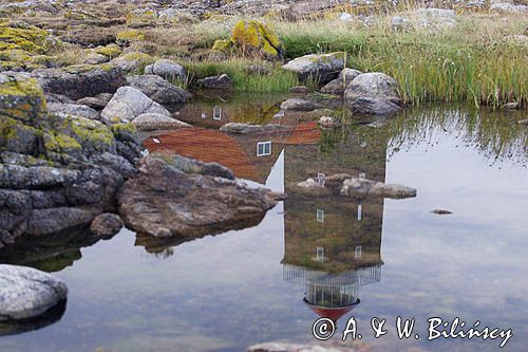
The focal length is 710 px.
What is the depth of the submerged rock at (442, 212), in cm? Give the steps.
Edge pixels: (430, 211), (452, 212)
Physical size ≈ 20.1 cm
Size in pixels = √((452 − 430)² + (212 − 211)²) = 22 px
Distance = focal length × physical size / size in pixels = 710 × 20.1 / 22 = 648.7 cm
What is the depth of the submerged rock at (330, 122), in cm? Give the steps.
Edge pixels: (317, 121), (340, 123)
Physical size ≈ 35.4 cm
Size in pixels = √((340 − 317)² + (123 − 121)²) = 23 px
Distance = focal length × physical size / size in pixels = 710 × 35.4 / 23 = 1092.8 cm
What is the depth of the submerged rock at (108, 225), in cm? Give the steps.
Edge pixels: (89, 225), (123, 225)
Physical size ≈ 29.3 cm
Size in pixels = 123 − 89 = 34 px
Distance = focal length × physical size / size in pixels = 710 × 29.3 / 34 = 611.9 cm
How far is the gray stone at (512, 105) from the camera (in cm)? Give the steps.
Edge pixels: (502, 106), (519, 105)
Physical size ≈ 29.9 cm
Size in pixels = √((519 − 502)² + (106 − 105)²) = 17 px
Distance = focal length × physical size / size in pixels = 710 × 29.9 / 17 = 1248.8 cm
